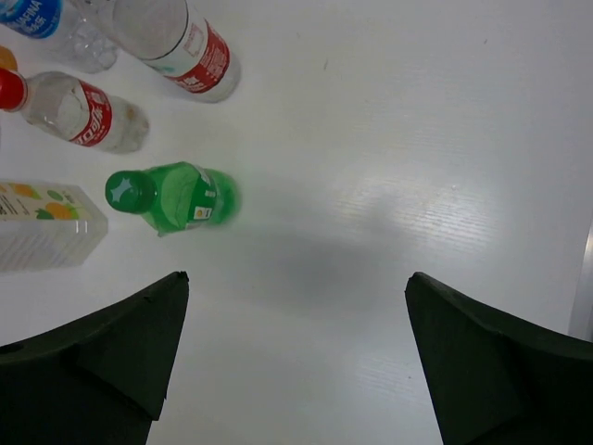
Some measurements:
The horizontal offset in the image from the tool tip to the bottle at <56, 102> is 0.207 m to the left.
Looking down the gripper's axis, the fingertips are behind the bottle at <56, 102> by 0.205 m.
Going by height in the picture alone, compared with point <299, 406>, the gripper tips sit higher.
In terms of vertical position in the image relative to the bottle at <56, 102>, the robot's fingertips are further down.
